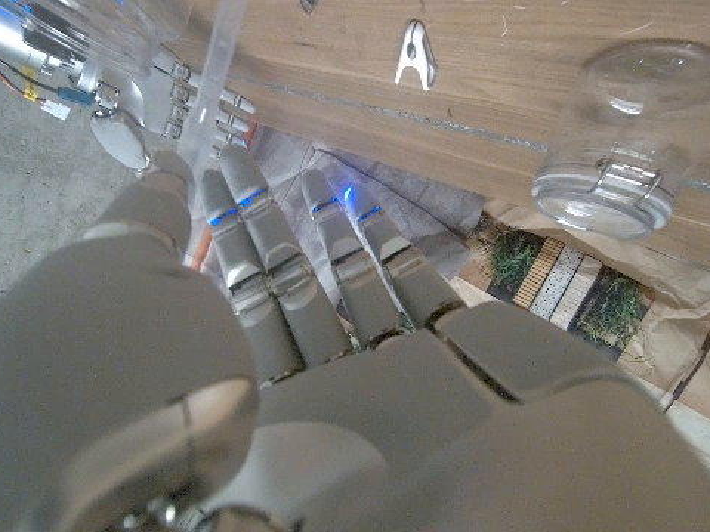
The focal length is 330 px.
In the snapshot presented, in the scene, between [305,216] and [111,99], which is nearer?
[111,99]

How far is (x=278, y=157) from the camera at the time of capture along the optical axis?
0.844m

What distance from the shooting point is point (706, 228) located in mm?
411

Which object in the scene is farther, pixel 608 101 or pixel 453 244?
pixel 453 244

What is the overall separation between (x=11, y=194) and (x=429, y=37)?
0.845m

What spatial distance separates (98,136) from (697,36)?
47.8 cm

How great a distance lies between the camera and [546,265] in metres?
0.592

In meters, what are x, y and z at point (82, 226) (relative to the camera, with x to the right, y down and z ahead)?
(-0.674, -0.088, 0.764)

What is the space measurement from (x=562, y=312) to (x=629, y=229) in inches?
15.32

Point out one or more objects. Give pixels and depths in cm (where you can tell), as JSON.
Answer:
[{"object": "small pale clip", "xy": [413, 52], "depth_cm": 28.4}, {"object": "clear tube", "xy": [221, 67]}]

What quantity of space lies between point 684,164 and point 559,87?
0.102m

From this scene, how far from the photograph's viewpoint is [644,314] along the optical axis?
0.541 metres

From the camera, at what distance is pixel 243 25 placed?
38.3 centimetres

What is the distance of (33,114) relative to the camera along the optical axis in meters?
0.617

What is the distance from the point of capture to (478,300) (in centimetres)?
61.6

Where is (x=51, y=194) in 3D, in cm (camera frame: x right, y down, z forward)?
(-67.9, -14.7, 68.7)

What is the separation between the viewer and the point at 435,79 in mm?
330

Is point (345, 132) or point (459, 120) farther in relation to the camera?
point (345, 132)
